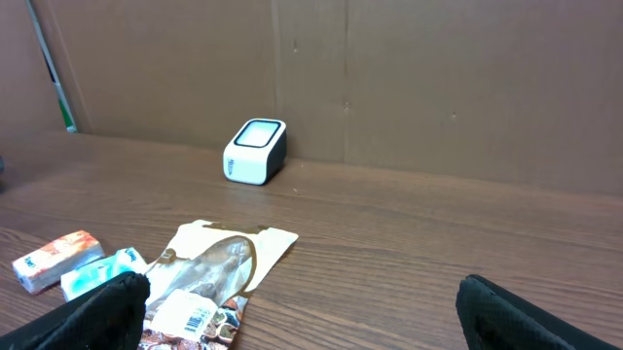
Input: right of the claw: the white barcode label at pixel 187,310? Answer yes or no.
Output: No.
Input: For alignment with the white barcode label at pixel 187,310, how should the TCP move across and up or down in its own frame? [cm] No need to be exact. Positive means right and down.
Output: -11, 16
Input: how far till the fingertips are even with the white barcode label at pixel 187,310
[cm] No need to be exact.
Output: 13
